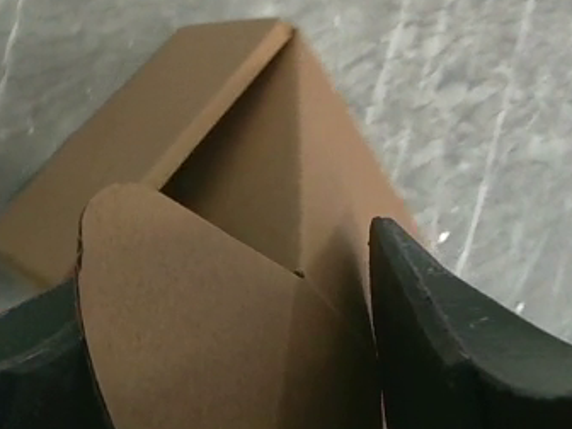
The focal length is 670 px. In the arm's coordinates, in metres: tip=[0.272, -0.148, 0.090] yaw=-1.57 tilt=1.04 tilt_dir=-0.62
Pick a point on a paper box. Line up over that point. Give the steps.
Paper box: pixel (227, 183)
Where the gripper would land: (279, 228)
Gap right in the image ~ -0.008 m
Gap up in the image ~ 0.010 m
Image right, in the arm's axes = (cos(yaw), sin(yaw)) = (cos(-1.57), sin(-1.57)) = (0.001, -1.000)
Image up, in the arm's axes = (-sin(yaw), cos(yaw)) = (1.000, 0.001)
Move = gap right * image right + gap up * image up = -0.008 * (0.001, -1.000) + 0.010 * (1.000, 0.001) = (0.010, 0.008) m
New position = tip + move = (0.272, -0.148) + (0.010, 0.008) = (0.282, -0.140) m
Distance to move = sqrt(0.010**2 + 0.008**2) = 0.013 m
Lined up before moving (within 0.02 m)? 0.013 < 0.02, so yes
